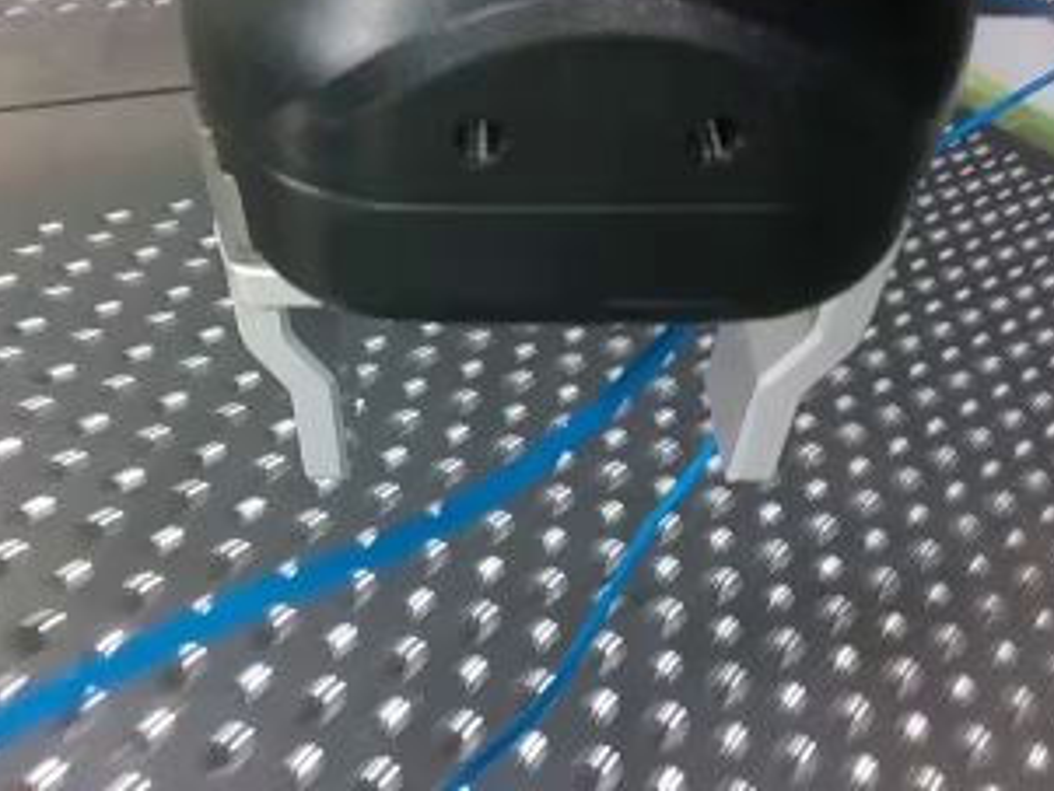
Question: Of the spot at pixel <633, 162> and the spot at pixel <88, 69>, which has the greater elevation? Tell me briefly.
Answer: It's the spot at pixel <633, 162>.

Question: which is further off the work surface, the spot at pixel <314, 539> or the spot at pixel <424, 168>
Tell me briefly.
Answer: The spot at pixel <424, 168> is higher.

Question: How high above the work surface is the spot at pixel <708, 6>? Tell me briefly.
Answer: Its height is 16.1 centimetres.

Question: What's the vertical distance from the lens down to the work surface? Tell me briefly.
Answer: It's 18.4 centimetres up.

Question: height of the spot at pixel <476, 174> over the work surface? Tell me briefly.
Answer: It's 14.5 centimetres up.

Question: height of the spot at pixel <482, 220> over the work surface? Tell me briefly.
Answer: It's 14.1 centimetres up.

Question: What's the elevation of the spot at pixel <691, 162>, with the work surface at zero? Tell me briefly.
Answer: Its height is 15.0 centimetres.

